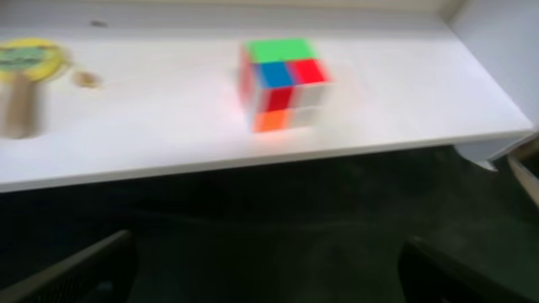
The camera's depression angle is 56°.
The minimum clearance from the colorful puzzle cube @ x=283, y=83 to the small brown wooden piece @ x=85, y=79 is 115 mm.
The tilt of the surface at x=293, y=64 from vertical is 90°.
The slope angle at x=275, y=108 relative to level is 89°.
